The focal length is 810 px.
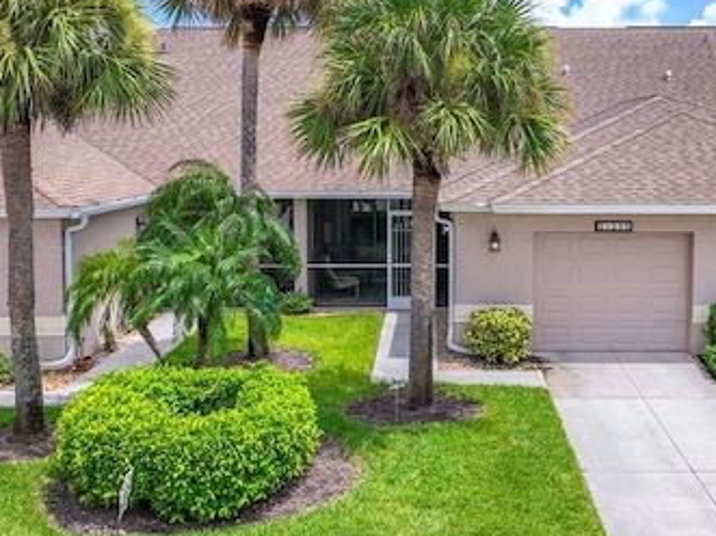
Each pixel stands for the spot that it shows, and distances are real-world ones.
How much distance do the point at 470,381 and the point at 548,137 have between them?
4361 mm

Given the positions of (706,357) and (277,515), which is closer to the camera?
(277,515)

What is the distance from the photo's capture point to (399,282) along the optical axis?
18.5 meters

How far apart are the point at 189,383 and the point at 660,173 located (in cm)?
905

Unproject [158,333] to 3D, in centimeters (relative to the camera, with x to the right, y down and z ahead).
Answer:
(-390, 128, 1655)

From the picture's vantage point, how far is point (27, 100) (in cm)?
924

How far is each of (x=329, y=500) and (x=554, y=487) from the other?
236 cm

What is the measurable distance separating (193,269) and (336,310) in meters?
8.00

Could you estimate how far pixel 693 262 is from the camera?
13.7 meters

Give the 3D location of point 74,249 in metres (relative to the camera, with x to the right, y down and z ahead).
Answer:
(-4.68, -0.33, 13.93)

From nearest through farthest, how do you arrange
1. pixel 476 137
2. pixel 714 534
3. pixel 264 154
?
pixel 714 534, pixel 476 137, pixel 264 154

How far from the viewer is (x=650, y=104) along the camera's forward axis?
54.7ft

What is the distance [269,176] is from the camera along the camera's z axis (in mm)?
18143

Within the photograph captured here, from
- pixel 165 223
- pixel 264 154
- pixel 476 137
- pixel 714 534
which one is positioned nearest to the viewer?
pixel 714 534

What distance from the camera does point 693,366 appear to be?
13232mm

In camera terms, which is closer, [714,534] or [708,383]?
[714,534]

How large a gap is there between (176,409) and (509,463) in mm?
3708

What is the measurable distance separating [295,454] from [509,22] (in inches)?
224

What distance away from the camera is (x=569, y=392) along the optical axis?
39.7 feet

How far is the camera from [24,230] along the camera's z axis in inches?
396

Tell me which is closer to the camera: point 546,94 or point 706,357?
point 546,94

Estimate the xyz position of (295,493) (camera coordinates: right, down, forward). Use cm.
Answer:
(-62, 231, 860)

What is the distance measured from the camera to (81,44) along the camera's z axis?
9.11 m
